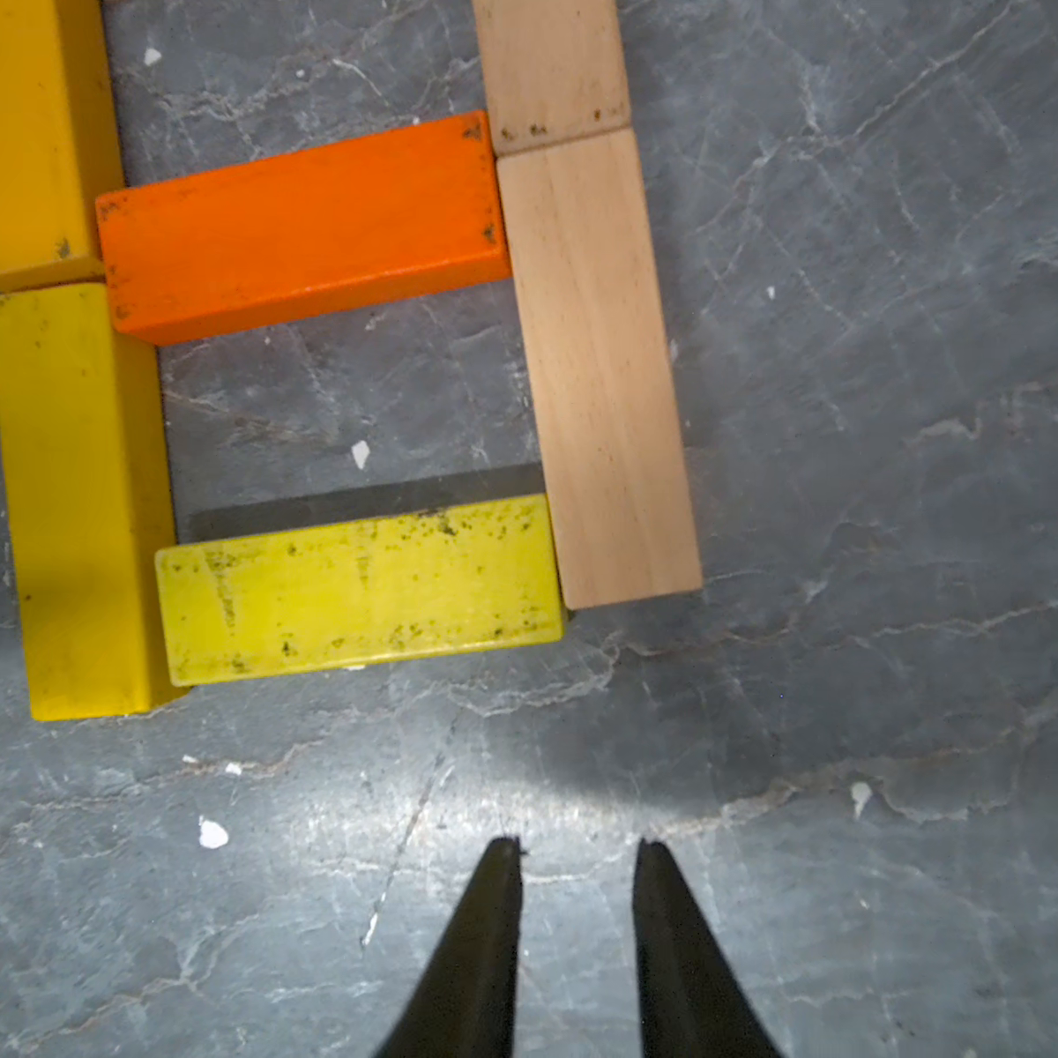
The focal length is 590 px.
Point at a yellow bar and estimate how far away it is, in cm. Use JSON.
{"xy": [36, 141], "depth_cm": 13.2}
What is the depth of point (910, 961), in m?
0.137
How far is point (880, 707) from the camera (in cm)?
13.5
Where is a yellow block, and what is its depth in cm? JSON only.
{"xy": [418, 585], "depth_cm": 13.0}
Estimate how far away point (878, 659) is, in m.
0.135
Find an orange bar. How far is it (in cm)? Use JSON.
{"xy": [360, 222], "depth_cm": 12.7}
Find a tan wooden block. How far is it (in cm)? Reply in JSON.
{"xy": [577, 218], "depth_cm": 12.3}
